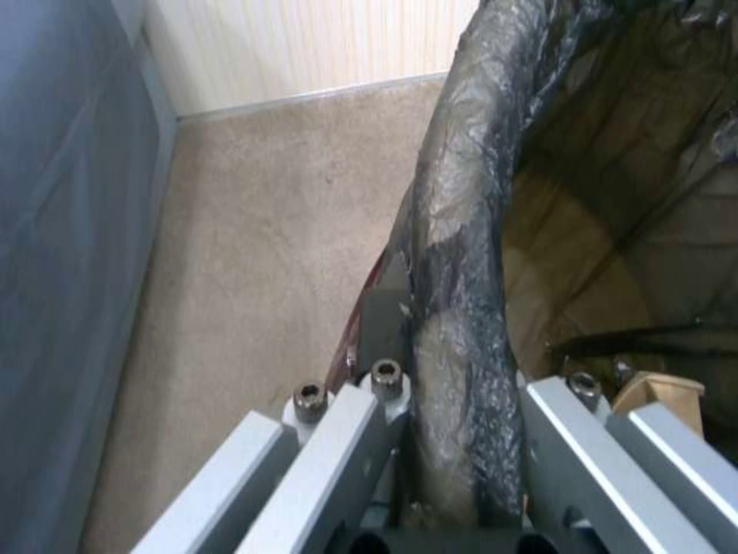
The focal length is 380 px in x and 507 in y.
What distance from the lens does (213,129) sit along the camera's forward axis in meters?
0.77

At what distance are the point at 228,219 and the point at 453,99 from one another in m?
0.60

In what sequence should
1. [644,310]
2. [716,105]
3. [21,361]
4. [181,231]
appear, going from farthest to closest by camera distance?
1. [181,231]
2. [21,361]
3. [644,310]
4. [716,105]

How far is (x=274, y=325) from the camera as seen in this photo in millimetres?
548

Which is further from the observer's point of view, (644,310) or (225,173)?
(225,173)

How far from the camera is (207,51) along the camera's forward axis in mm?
713

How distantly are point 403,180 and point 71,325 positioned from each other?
498 mm

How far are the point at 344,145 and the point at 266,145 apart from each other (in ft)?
0.51

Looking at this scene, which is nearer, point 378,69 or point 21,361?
point 21,361

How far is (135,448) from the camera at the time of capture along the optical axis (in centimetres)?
47.5

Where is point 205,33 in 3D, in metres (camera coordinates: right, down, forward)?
(-0.305, -0.343, 0.695)

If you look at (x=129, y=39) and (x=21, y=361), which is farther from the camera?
(x=129, y=39)

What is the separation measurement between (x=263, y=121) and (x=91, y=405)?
1.732 ft

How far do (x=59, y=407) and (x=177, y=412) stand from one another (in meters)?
0.16

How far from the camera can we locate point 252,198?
67.4cm

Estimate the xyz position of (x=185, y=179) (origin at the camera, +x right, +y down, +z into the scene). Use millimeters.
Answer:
(-348, -142, 708)

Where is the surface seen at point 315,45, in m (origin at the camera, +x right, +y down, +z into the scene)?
(-0.107, -0.346, 0.737)

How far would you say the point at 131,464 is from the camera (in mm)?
466

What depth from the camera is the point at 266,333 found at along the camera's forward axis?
0.54 meters

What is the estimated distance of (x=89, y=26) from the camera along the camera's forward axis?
457 millimetres

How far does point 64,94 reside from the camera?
397 mm

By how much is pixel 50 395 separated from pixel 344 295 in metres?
0.34

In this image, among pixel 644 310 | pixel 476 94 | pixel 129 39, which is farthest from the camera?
pixel 129 39
